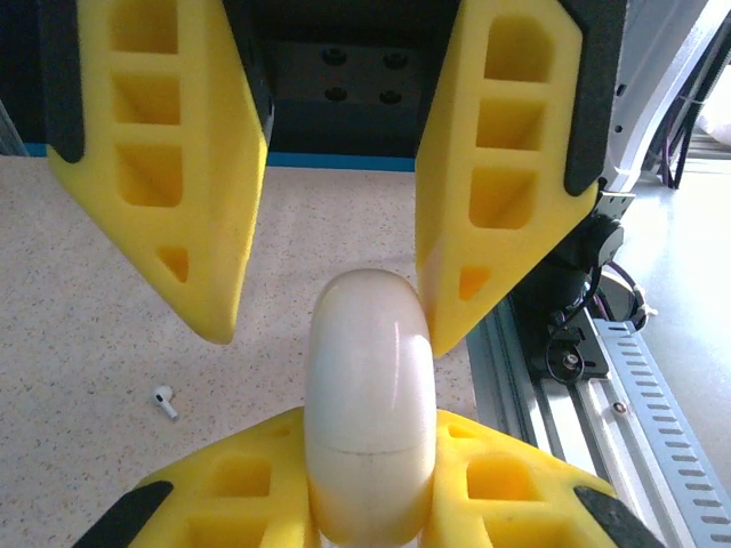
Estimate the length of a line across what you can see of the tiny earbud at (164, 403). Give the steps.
True span ≈ 2.6 cm
Edges: (160, 386), (167, 416)
Span in the image = √((167 − 160)² + (416 − 386)²) = 31 px
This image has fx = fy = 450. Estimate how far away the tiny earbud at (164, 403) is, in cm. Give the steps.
Distance = focal length × true span / span in the image = 450 × 2.6 / 31 = 37.7 cm
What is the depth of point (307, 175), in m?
0.639
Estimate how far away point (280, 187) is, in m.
0.611
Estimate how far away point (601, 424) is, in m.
0.355
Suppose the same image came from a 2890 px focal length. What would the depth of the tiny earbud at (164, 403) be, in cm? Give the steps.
Distance = focal length × true span / span in the image = 2890 × 2.6 / 31 = 242.4 cm
